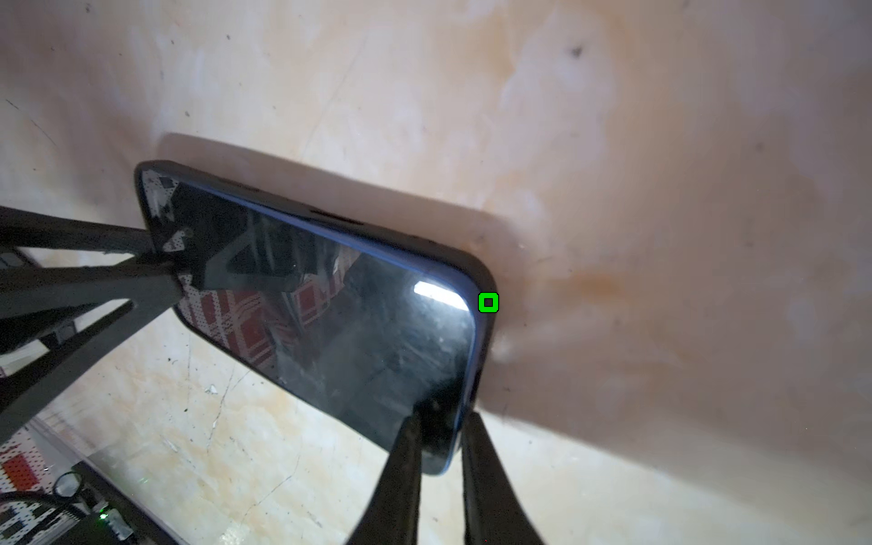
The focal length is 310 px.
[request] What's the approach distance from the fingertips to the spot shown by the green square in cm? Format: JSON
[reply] {"answer_cm": 0.6}
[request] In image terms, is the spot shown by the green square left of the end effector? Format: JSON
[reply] {"answer": false}
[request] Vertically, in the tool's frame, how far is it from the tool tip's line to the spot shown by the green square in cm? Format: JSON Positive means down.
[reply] {"down_cm": -4.3}
